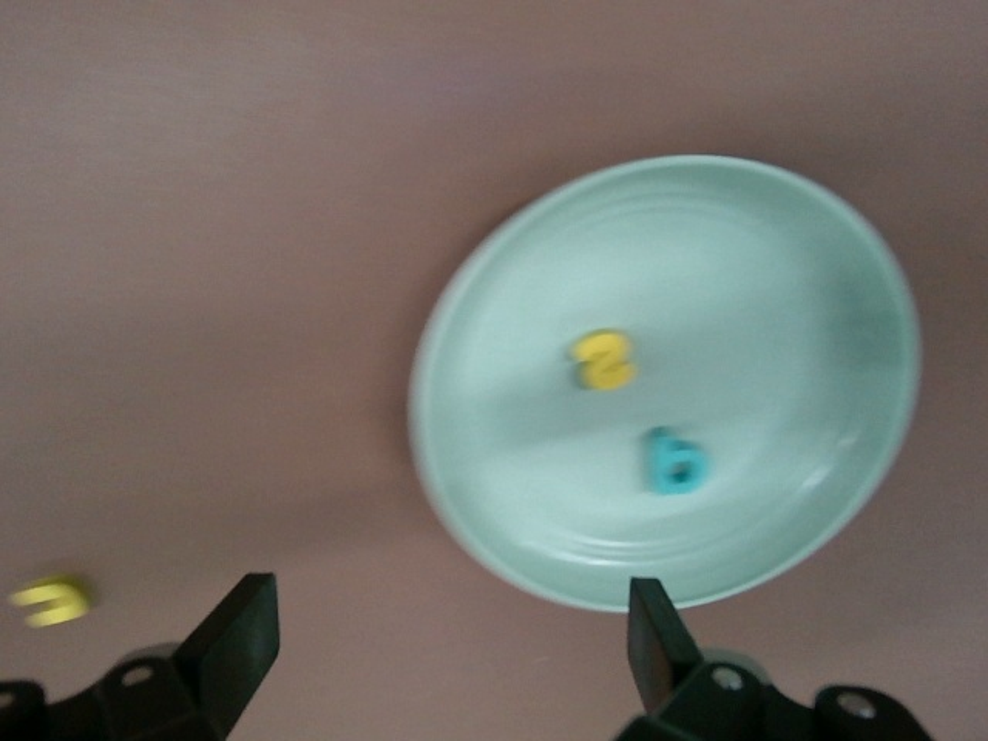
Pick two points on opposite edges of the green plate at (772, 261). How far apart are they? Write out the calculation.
True size: about 19.9 cm
Edge pixels: (411, 384), (917, 384)
Size in pixels = 917 - 411 = 506 px
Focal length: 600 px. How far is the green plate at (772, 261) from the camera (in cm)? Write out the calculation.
Distance = focal length * true size / size in pixels = 600 * 19.9 / 506 = 23.6 cm
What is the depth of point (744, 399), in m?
0.254
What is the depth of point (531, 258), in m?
0.225
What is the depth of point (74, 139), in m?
0.220
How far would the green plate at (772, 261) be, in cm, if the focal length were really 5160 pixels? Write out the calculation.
Distance = focal length * true size / size in pixels = 5160 * 19.9 / 506 = 202.9 cm
